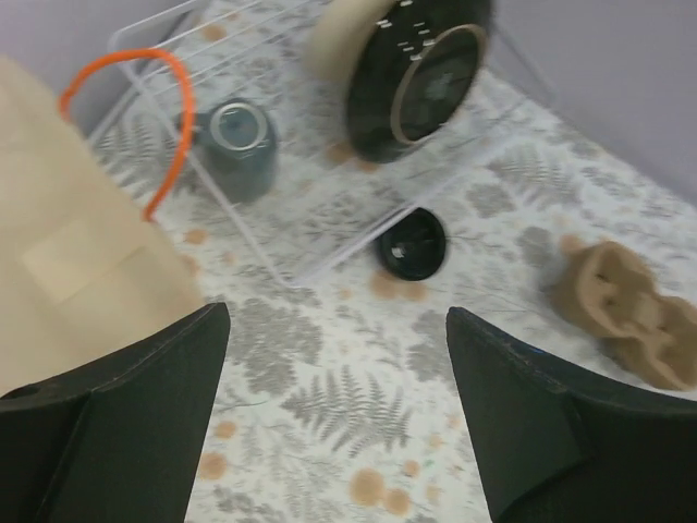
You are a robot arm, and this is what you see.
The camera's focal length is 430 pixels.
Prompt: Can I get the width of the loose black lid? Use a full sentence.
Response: Side to side, the width of the loose black lid is about 9.1 centimetres.

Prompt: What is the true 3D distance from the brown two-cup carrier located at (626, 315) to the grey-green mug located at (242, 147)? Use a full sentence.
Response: The Euclidean distance from the brown two-cup carrier to the grey-green mug measures 50.0 centimetres.

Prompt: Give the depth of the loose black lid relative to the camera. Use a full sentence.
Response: The scene depth at the loose black lid is 53.5 centimetres.

